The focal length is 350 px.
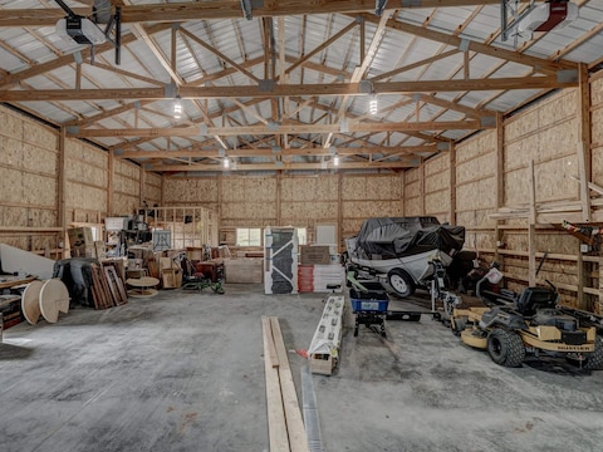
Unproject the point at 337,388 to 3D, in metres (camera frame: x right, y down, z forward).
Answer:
(0.40, 1.93, 4.19)

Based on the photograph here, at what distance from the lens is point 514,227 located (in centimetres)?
1019

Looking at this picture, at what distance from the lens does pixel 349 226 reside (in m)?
18.5

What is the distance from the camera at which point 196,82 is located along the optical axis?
9090 mm

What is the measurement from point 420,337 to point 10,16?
8442 millimetres

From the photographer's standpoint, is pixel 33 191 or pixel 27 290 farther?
pixel 33 191

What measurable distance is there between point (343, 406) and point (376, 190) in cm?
1569

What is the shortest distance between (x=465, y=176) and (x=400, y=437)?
11.7 metres

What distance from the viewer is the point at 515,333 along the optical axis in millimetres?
5293

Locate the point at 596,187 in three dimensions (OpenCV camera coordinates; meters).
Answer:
(5.48, -0.72, 7.24)

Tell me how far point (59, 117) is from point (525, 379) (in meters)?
12.8

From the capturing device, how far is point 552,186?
917 centimetres

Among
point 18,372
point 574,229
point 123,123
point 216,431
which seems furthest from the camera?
point 123,123

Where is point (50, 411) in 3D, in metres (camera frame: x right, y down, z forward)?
(-2.60, 1.92, 3.32)

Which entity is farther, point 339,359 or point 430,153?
point 430,153

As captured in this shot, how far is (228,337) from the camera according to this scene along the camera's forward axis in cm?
601

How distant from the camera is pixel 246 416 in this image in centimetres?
344

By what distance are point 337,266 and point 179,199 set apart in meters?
11.5

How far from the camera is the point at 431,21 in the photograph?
760 centimetres

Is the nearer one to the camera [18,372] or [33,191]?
[18,372]

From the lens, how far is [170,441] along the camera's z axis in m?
2.96

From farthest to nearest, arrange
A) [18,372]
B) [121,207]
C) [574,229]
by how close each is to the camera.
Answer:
[121,207] → [574,229] → [18,372]

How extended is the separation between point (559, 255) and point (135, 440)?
29.9ft
